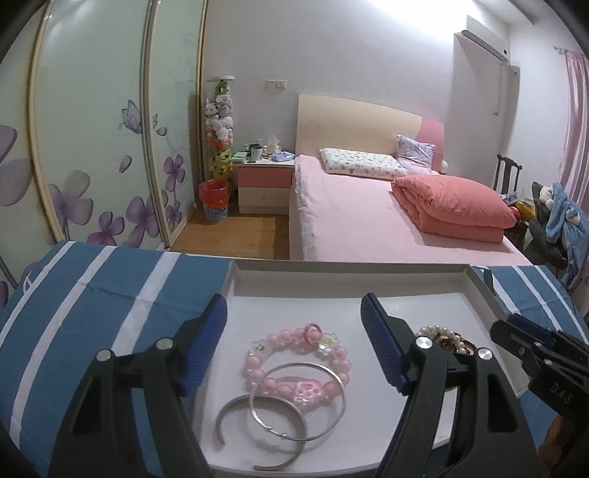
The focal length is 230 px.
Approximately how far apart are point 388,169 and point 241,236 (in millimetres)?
1212

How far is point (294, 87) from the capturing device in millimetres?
1665

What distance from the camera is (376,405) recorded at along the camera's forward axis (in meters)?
0.146

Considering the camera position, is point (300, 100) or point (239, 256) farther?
point (300, 100)

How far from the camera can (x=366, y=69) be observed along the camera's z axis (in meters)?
1.560

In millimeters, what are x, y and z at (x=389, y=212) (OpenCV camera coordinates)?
(520, -145, 1179)

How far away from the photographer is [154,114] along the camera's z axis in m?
1.050

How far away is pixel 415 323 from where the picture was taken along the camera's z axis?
220mm

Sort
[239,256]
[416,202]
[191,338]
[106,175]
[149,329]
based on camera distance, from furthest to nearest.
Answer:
[239,256], [416,202], [106,175], [149,329], [191,338]

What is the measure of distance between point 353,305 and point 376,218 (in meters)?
0.949

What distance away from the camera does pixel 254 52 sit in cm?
147.1

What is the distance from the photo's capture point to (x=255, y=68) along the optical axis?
5.102 feet

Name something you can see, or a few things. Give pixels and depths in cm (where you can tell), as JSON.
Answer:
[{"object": "flowered wardrobe", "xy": [89, 126]}, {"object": "thin silver hoop", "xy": [299, 364]}, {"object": "pink bed", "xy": [370, 220], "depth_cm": 107.8}, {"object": "pink bead bracelet", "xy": [285, 337]}, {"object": "open silver cuff", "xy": [220, 419], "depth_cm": 12.4}, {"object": "shallow white tray", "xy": [332, 268], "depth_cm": 25.6}]

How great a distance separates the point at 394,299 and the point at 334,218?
838 mm

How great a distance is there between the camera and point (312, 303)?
0.244 metres

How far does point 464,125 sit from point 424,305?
8.586 feet

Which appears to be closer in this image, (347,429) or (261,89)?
(347,429)

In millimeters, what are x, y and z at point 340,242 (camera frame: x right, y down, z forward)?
(187, 13, 917)
